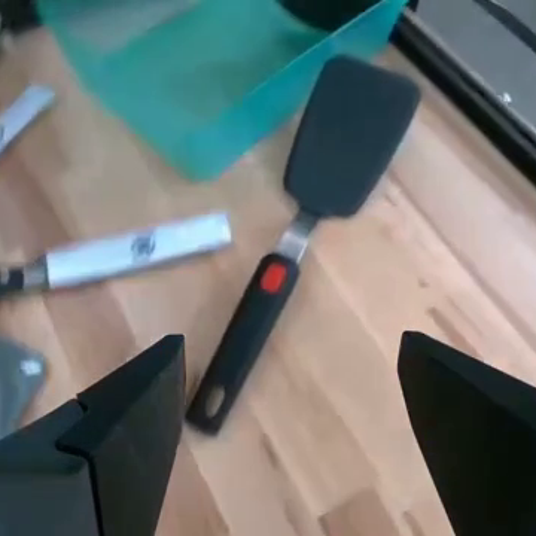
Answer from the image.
fingertips → the black turner @ (x=300, y=224)	24.6 centimeters
